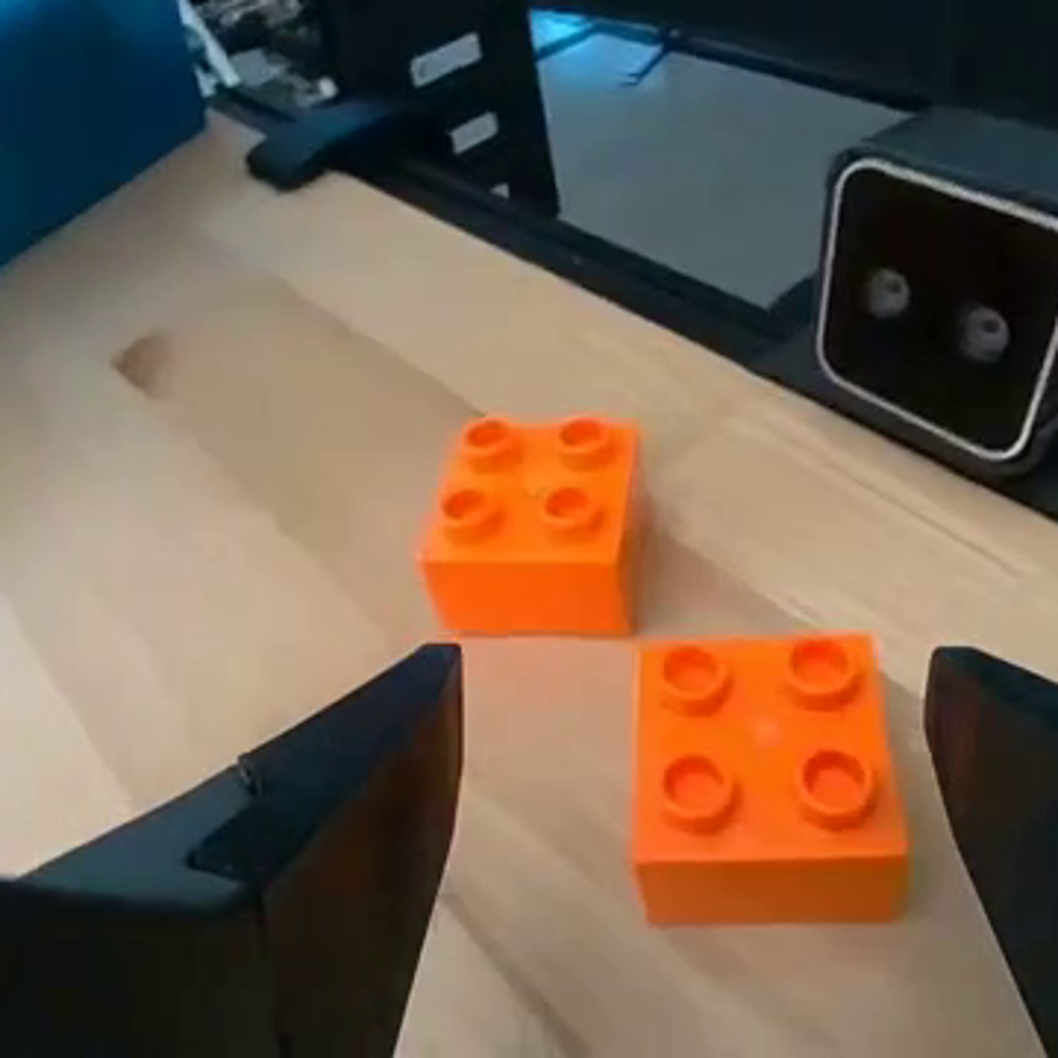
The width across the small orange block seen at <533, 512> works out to 0.032m.
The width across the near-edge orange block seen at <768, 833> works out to 0.032m.
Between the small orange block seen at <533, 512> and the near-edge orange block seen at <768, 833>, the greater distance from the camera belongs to the small orange block.
